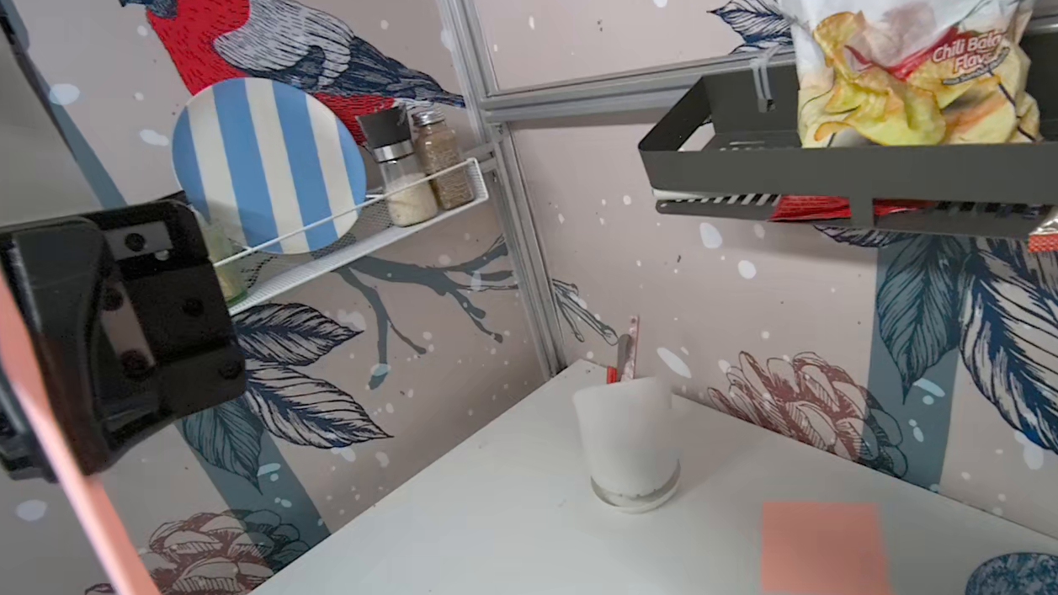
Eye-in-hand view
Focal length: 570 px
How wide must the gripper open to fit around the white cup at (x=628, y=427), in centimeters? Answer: 10.7 centimeters
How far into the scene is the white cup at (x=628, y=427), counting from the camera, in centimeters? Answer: 62.2 centimeters
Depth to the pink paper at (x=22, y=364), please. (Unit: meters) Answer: 0.134 meters
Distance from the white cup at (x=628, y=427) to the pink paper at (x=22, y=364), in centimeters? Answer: 52.5 centimeters
